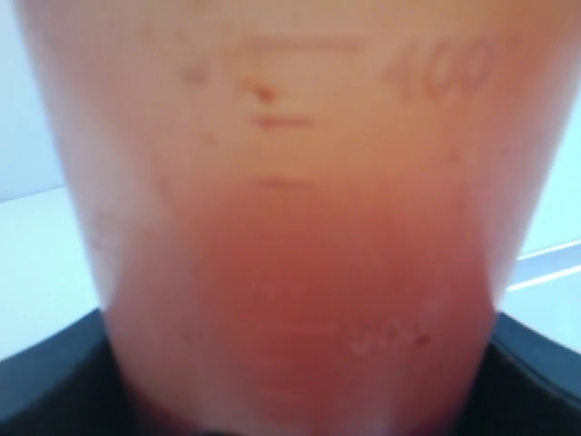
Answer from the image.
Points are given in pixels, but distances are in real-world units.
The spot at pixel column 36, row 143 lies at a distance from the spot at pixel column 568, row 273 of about 41.9 centimeters.
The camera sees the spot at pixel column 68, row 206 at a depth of 40.2 centimeters.
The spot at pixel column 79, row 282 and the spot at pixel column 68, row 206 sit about 10.9 centimeters from each other.
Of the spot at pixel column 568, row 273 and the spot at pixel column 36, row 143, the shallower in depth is the spot at pixel column 568, row 273.
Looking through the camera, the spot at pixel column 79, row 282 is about 31.9 centimeters away.
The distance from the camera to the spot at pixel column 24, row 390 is 6.4 centimeters.
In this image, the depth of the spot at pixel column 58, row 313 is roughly 29.4 centimeters.
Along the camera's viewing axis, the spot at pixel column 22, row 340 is 27.7 centimeters out.
